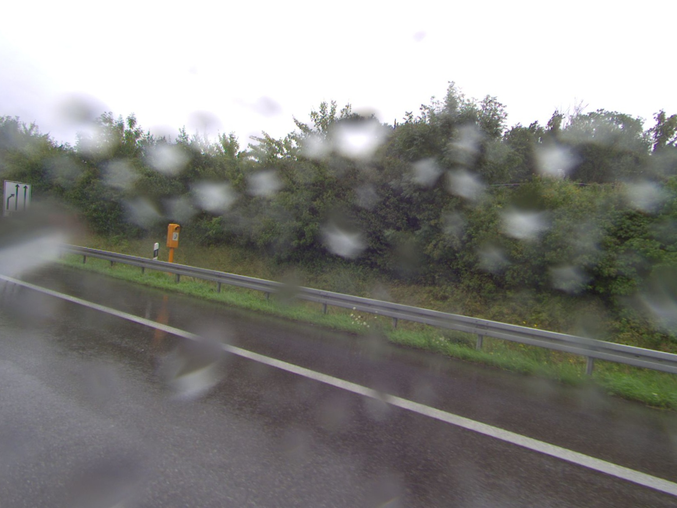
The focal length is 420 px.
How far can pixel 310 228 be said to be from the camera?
48.6 feet

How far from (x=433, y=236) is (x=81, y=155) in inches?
889

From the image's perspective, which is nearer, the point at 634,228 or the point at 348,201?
the point at 634,228

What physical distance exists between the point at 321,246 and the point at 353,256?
1.27 m

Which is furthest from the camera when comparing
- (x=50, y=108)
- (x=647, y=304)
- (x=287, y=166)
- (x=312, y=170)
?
(x=287, y=166)

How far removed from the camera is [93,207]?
23.9 m

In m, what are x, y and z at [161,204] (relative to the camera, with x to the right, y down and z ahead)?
(-9.11, -2.46, 22.29)

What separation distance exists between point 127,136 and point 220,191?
14006 mm

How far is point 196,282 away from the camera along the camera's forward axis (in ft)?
51.4

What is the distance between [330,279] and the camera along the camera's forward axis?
14706mm

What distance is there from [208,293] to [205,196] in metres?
8.11

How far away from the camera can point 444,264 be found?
1301cm

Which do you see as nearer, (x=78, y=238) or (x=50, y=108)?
(x=50, y=108)

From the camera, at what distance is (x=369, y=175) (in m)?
14.9

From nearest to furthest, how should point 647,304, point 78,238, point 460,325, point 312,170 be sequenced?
point 460,325
point 647,304
point 312,170
point 78,238

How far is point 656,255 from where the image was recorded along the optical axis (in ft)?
29.9

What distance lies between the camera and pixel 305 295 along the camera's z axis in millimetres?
10850

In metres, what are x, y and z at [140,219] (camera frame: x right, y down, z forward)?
(-10.36, -1.74, 22.64)

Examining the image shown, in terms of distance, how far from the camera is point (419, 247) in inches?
560

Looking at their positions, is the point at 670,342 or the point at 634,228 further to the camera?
the point at 634,228

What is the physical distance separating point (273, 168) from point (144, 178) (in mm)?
6786

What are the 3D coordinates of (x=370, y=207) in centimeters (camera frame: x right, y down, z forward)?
(114, -159, 1483)

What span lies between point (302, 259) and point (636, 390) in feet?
38.8
